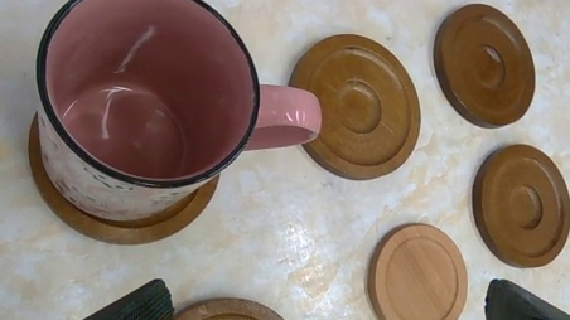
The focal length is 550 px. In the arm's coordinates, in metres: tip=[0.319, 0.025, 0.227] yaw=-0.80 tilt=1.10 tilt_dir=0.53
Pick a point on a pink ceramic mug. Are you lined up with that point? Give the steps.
Pink ceramic mug: pixel (157, 105)
Spot straight below the gripper: (181, 309)
Error right in the image ≈ -0.025 m
Error up in the image ≈ 0.122 m
Image right, in the arm's axes = (cos(yaw), sin(yaw)) = (cos(-0.80), sin(-0.80)) = (0.697, -0.717)
Image up, in the arm's axes = (-sin(yaw), cos(yaw)) = (0.717, 0.697)
Move = error right × image right + error up × image up = -0.025 × (0.697, -0.717) + 0.122 × (0.717, 0.697) = (0.070, 0.103) m
Goal = tip + move = (0.319, 0.025) + (0.070, 0.103) = (0.389, 0.128) m
Distance to move = √(0.070² + 0.103²) = 0.125 m
Lined up (within 0.02 m)? 0.125 ≥ 0.02, so no
